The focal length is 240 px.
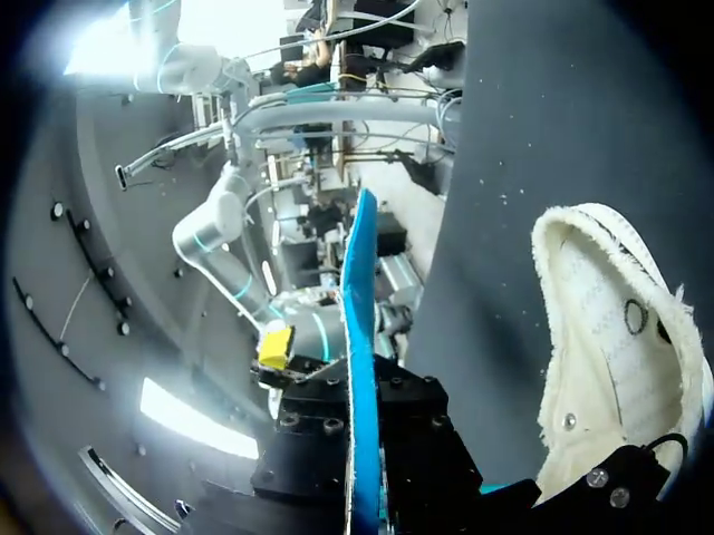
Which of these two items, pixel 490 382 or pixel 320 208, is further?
pixel 320 208

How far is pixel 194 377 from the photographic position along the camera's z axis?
242.5 centimetres

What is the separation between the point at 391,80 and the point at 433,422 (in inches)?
92.85

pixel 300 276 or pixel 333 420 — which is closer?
pixel 333 420

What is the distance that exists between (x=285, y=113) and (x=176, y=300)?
3003 mm

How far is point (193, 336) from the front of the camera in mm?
2656

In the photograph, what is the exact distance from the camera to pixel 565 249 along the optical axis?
0.127m

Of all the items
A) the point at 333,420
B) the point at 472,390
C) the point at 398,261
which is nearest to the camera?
the point at 333,420

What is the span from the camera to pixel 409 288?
198.6 cm

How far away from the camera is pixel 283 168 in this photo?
14.941 feet

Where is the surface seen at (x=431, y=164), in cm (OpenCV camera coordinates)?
(32.3, -52.7, 101.6)

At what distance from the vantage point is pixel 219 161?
3834 millimetres

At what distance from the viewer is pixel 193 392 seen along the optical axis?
2.292 metres

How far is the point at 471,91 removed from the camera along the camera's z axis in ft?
0.633

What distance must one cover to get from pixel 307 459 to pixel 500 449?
33.8 centimetres

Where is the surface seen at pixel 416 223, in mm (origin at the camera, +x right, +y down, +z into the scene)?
(468, -449, 2030)

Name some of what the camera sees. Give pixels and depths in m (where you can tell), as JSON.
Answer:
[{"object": "shoe", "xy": [614, 347]}, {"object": "insole", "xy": [359, 357], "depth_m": 0.078}]

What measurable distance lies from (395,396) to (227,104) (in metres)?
0.874
